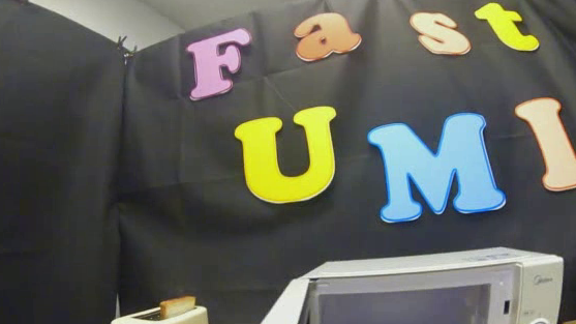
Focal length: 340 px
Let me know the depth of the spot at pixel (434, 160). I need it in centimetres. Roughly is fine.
86 centimetres or so.
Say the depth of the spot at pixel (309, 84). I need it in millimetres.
That's 1076 millimetres.
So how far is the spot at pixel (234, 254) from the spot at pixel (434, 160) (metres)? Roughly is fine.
Around 0.64 metres, point to point.
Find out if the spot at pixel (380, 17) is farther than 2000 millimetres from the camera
no
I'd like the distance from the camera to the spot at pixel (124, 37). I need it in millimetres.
The depth is 1350 millimetres.
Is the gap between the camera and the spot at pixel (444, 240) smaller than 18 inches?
no
